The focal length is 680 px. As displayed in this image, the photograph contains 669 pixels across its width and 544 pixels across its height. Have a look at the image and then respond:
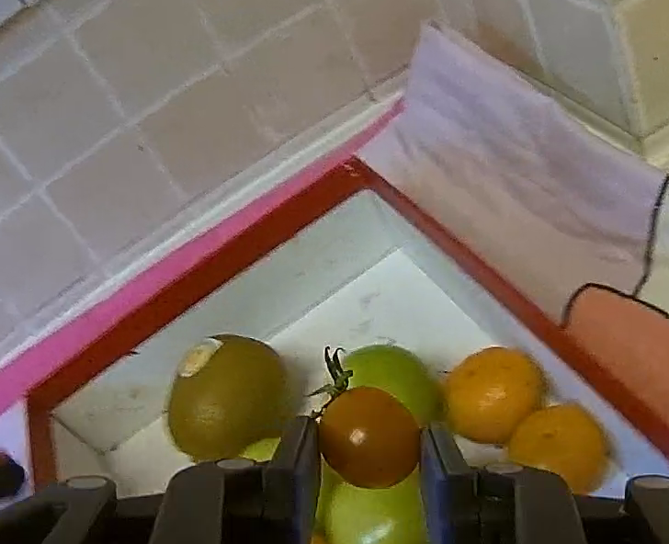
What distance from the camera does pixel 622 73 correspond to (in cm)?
29.7

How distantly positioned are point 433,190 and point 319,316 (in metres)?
0.100

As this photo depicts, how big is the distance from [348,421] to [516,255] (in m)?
0.234

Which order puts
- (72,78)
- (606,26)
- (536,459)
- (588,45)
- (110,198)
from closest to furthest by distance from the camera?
1. (536,459)
2. (606,26)
3. (588,45)
4. (72,78)
5. (110,198)

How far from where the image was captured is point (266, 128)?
0.458 m

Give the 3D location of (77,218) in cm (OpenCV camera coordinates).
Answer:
(-17.3, -3.6, 44.3)

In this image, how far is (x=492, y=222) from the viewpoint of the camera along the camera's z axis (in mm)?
368

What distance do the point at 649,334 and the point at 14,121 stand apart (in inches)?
14.88

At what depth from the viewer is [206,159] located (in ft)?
1.491

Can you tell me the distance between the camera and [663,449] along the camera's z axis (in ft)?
0.625

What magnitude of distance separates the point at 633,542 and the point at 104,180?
1.363 ft

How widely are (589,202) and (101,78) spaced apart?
294mm

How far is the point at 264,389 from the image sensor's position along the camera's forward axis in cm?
31.3

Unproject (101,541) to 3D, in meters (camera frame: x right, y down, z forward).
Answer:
(-0.030, 0.034, 0.081)

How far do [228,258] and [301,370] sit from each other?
70 millimetres

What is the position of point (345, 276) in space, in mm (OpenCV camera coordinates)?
(6, 2, 386)

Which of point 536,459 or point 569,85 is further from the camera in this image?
point 569,85

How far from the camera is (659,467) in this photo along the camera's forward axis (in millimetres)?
202

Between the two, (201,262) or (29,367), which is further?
(29,367)

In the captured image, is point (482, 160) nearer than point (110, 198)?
Yes

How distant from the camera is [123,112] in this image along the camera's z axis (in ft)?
1.373

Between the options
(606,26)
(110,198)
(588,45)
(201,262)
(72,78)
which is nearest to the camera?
(606,26)

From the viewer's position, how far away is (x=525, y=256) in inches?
13.54
